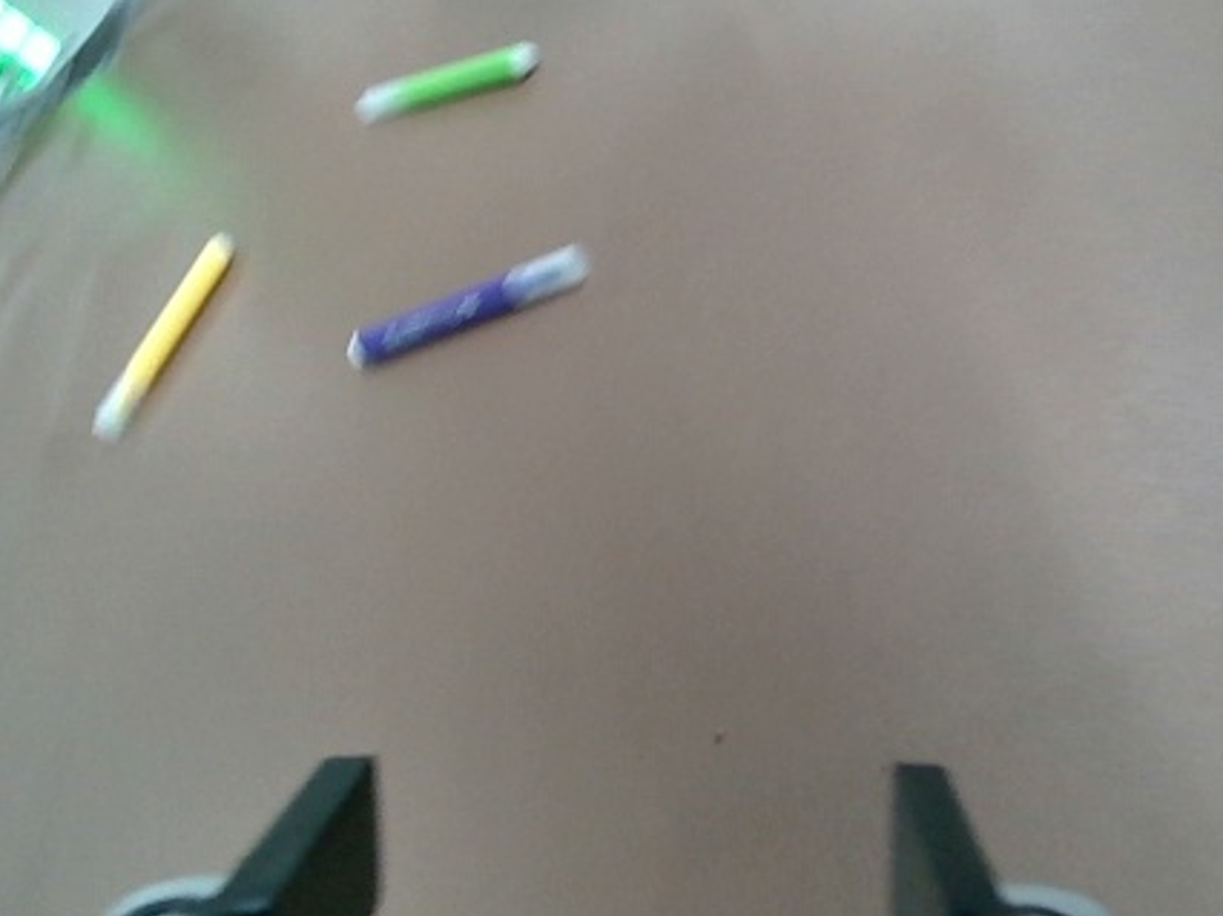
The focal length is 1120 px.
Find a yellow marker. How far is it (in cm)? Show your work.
Position in the image: (170, 328)
Edges: (99, 438), (227, 237)
Size in the image = √((227 - 99)² + (438 - 237)²) = 238 px
Real size ≈ 14.1 cm
Depth = focal length · real size / size in the image = 1120 · 14.1 / 238 = 66.4 cm
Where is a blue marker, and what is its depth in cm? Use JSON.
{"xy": [558, 271], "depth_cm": 50.6}
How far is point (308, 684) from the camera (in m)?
0.448
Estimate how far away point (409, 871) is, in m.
0.376
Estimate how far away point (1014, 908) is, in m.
0.114
